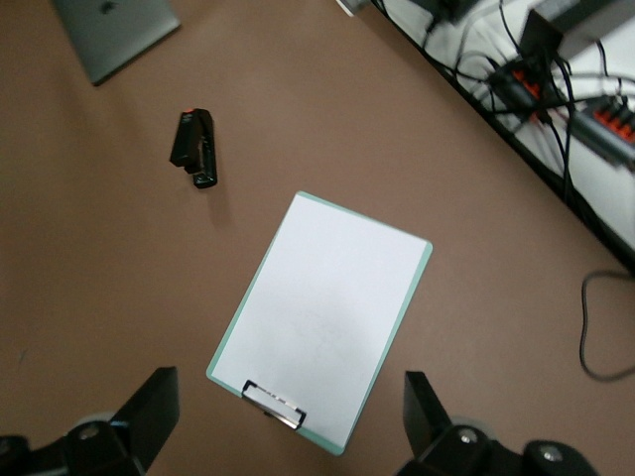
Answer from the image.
Distance of the black stapler at (195, 149) from the lens in centimeters?
58.7
I need to know which of the point at (83, 253) and the point at (271, 345) is farther from the camera.
point at (83, 253)
the depth at the point at (426, 159) in centimeters?
57.5
distance camera the point at (306, 130)
I need it in centimeters.
63.0
What's the distance from my viewpoint to the point at (69, 296) in centimeters?
63.8
How far from the camera would you say the point at (574, 81) is in centimeters?
56.1
From this vantage point, how far off is the point at (444, 17) in centimeters?
62.4
